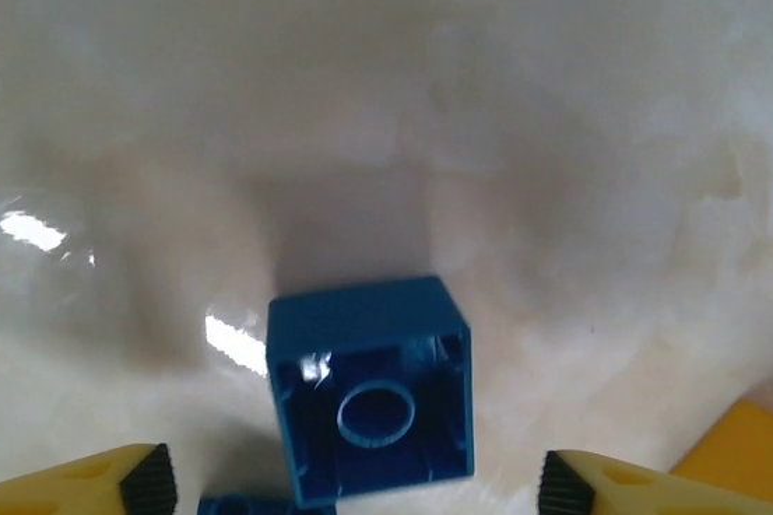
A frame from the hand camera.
will need to grip the blue lego at (369, 360), how wide is it
In inches, please.
1.2 inches
